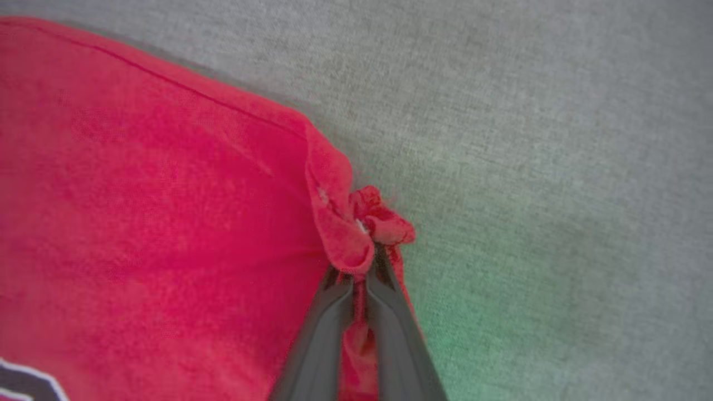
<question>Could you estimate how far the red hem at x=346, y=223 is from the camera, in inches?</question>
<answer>about 3.5 inches</answer>
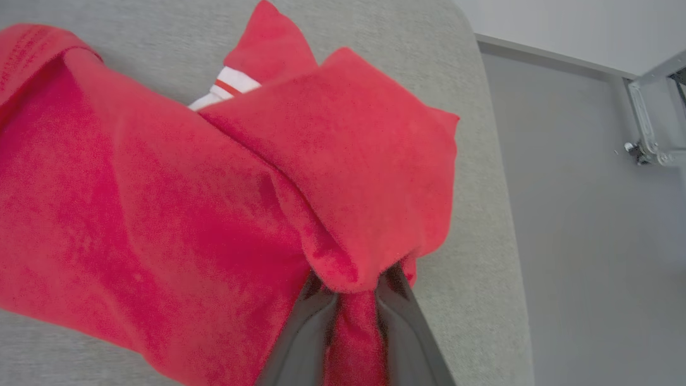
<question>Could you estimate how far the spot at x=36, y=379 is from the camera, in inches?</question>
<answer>about 5.6 inches</answer>
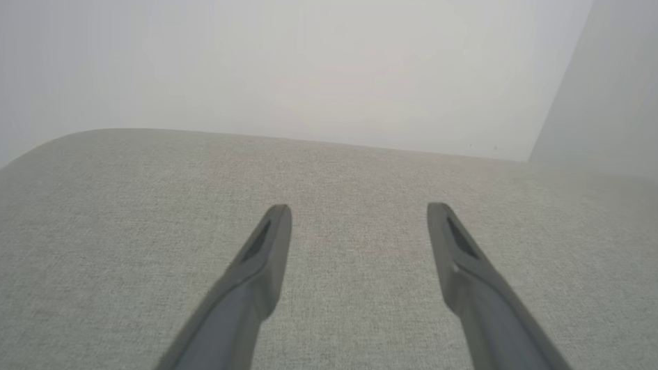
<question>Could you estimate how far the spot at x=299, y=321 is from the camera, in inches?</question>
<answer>about 9.6 inches</answer>
